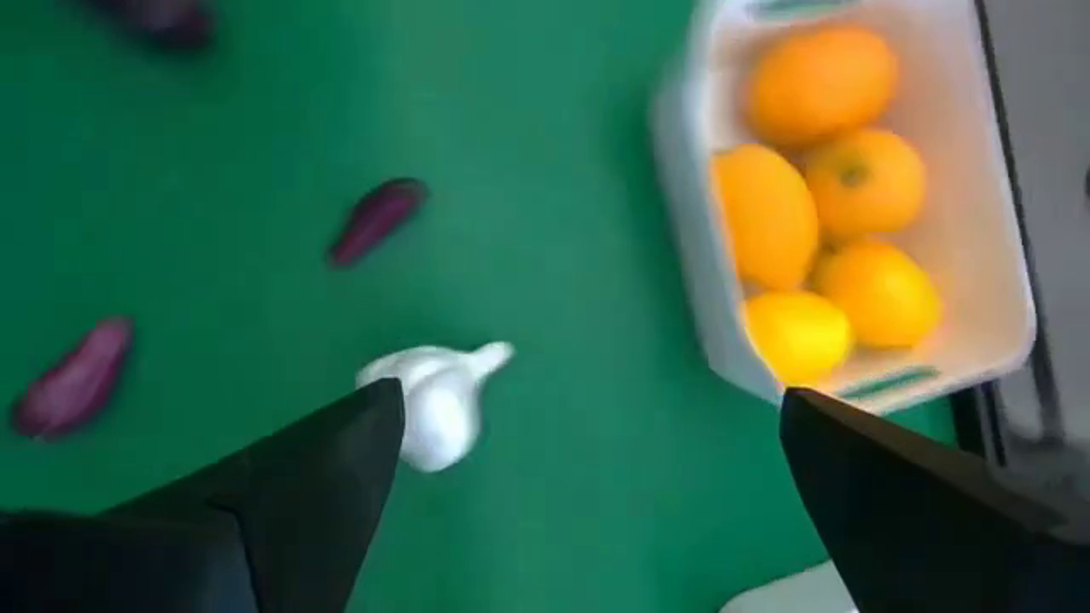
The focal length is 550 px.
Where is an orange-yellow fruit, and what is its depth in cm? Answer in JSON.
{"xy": [770, 215], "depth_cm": 26.4}
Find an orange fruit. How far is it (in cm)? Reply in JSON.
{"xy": [820, 91], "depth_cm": 27.1}
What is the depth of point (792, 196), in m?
0.264
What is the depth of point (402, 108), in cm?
28.3
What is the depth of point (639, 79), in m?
0.310
